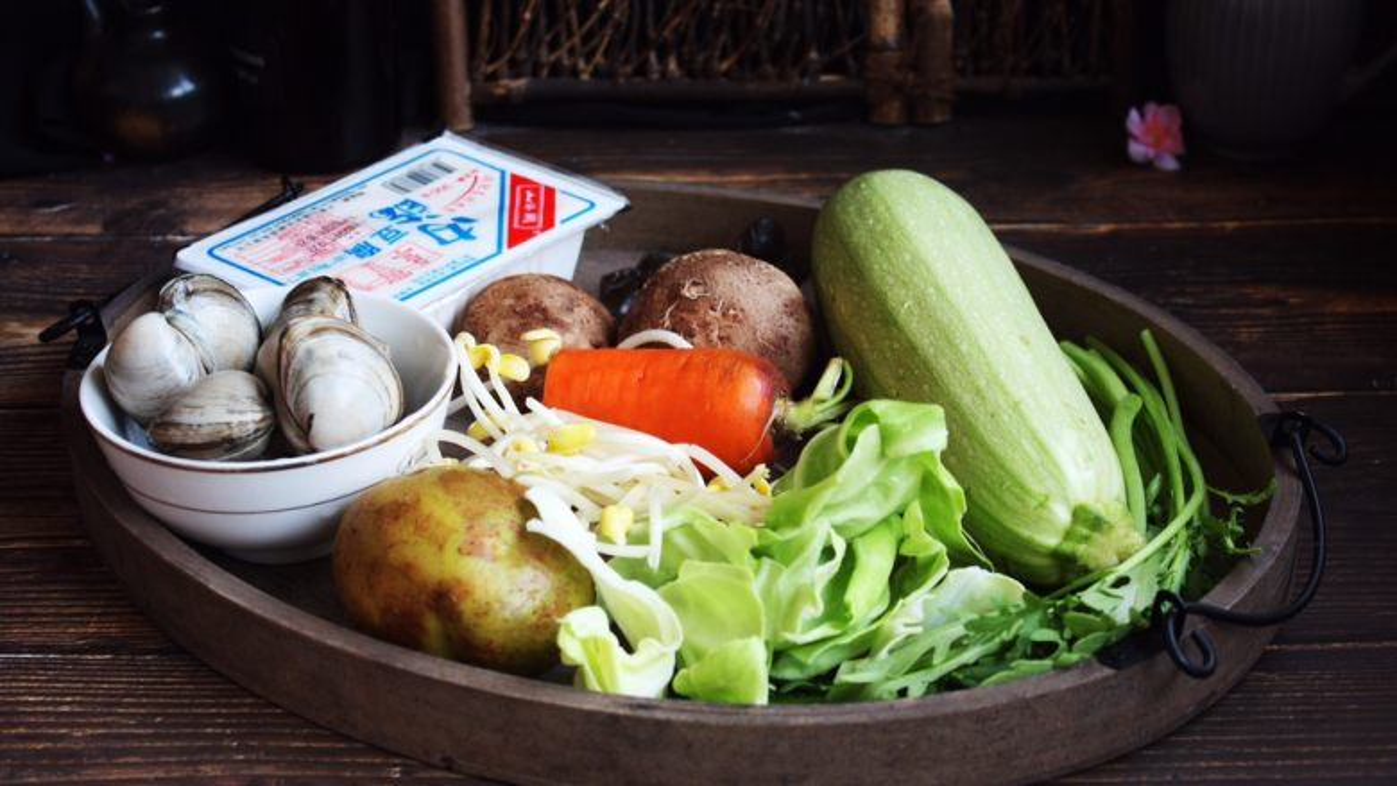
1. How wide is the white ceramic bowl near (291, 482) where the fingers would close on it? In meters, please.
That'd be about 0.104 meters.
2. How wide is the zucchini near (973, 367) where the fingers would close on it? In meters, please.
That'd be about 0.065 meters.
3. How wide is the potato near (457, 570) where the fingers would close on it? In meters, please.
That'd be about 0.056 meters.
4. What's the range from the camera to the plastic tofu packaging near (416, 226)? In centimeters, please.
It's 95.5 centimeters away.
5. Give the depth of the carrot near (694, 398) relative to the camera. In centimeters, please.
Approximately 85.4 centimeters.
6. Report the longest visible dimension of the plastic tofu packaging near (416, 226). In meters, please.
About 0.171 meters, I think.
